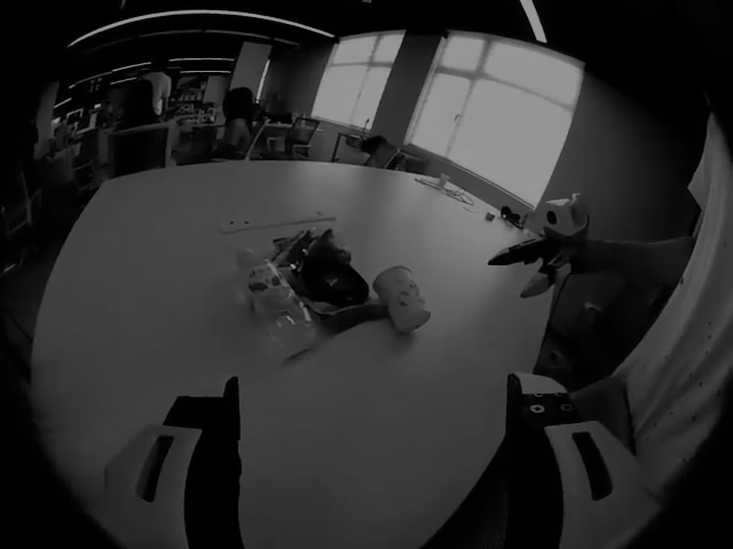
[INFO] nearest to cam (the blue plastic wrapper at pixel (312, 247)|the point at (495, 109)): the blue plastic wrapper at pixel (312, 247)
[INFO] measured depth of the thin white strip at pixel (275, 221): 50.6 cm
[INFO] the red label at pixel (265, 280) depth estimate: 27.4 cm
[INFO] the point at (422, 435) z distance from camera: 22.4 cm
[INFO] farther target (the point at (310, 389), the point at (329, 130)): the point at (329, 130)
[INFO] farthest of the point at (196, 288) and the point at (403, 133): the point at (403, 133)
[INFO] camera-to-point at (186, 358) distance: 20.2 cm
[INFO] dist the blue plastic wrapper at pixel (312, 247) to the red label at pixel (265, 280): 12.8 cm
